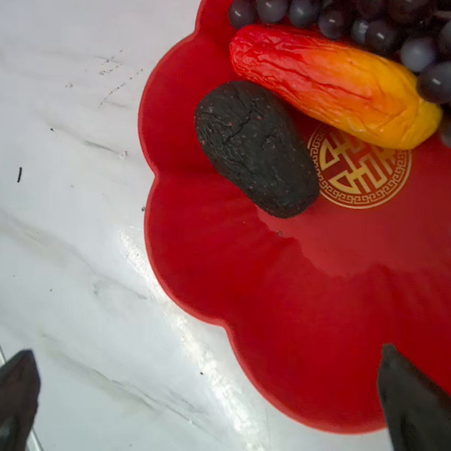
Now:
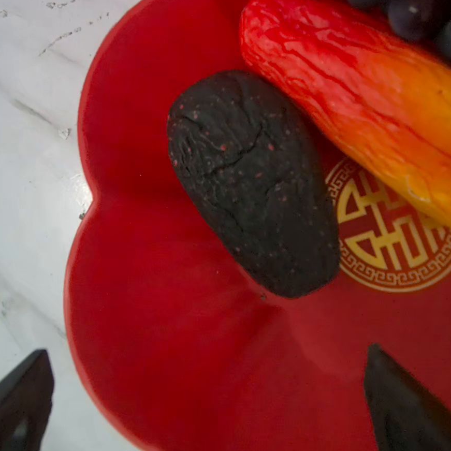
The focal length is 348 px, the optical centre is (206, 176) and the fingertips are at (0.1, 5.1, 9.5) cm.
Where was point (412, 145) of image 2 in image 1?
[344, 97]
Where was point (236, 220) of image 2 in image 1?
[246, 167]
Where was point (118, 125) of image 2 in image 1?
[164, 131]
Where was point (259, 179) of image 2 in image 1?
[255, 138]
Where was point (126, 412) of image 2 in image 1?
[197, 303]
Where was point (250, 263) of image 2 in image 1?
[261, 195]
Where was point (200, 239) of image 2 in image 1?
[230, 200]
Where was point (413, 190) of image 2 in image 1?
[354, 126]
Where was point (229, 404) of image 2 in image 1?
[265, 298]
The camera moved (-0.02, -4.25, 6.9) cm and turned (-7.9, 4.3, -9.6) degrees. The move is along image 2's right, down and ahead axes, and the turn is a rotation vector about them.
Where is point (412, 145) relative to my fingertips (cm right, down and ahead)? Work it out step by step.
Match in image 1: (344, 97)
Lens distortion: small
Corrected for the turn = (344, 97) rotated by (7.9, -4.3, 9.6) degrees = (334, 70)
Shift in x = 334 - 412 = -78 px
Pixels from centre = 334 - 206 = 128 px
Depth = (focal length * move right - pixels from centre * move ahead) / shift = (348 * (-0.02) - 128 * 6.9) / (-78) = (-6.96 - 883.2) / (-78) = -890.16 / (-78) = 11.4 cm
Right of the camera = (x - centre x) * depth / focal length = (412 - 206) * 11.4 / 348 = 6.7 cm
Down from the camera = (y - centre y) * depth / focal length = (145 - 176) * 11.4 / 348 = -1.0 cm
Offset = (right, down, depth) - fingertips = (6.7, -1.0, 11.4) - (0.1, 5.1, 9.5) = (6.6, -6.1, 1.9) cm
Would closing now pinch that exact spot? no
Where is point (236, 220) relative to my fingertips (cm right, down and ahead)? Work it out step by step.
Match in image 1: (246, 167)
Lens distortion: small
Corrected for the turn = (246, 167) rotated by (7.9, -4.3, 9.6) degrees = (225, 124)
Shift in y = 124 - 220 = -96 px
Pixels from centre = 124 - 176 = -52 px
Depth = (focal length * move down - pixels from centre * move ahead) / shift = (348 * (-4.25) - (-52) * 6.9) / (-96) = (-1479 - (-358.8)) / (-96) = -1120.2 / (-96) = 11.7 cm
Right of the camera = (x - centre x) * depth / focal length = (236 - 206) * 11.7 / 348 = 1.0 cm
Down from the camera = (y - centre y) * depth / focal length = (220 - 176) * 11.7 / 348 = 1.5 cm
Offset = (right, down, depth) - fingertips = (1.0, 1.5, 11.7) - (0.1, 5.1, 9.5) = (0.9, -3.6, 2.2) cm
Would closing now pinch that exact spot? no
